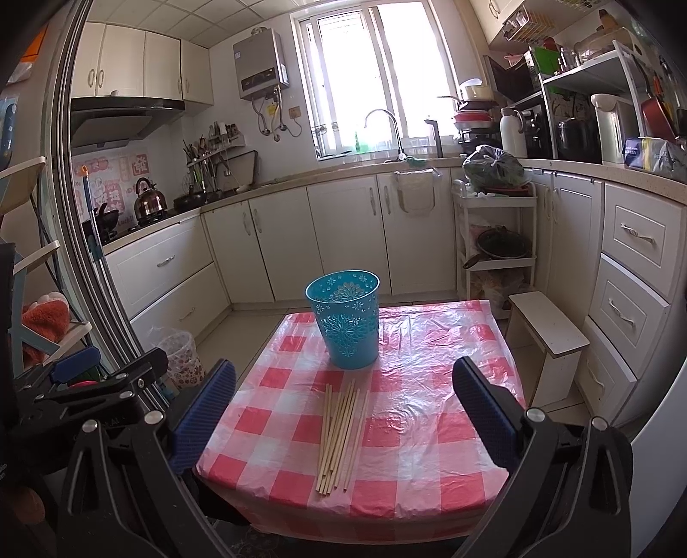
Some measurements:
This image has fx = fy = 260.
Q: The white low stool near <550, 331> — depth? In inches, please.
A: ~25.8 in
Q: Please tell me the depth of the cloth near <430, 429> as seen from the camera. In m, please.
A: ~0.332 m
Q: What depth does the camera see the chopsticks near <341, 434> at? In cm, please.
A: ~35.5 cm
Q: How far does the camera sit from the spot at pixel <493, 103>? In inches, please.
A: ~43.0 in
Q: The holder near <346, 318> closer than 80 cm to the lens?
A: yes
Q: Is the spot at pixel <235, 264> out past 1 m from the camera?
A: yes
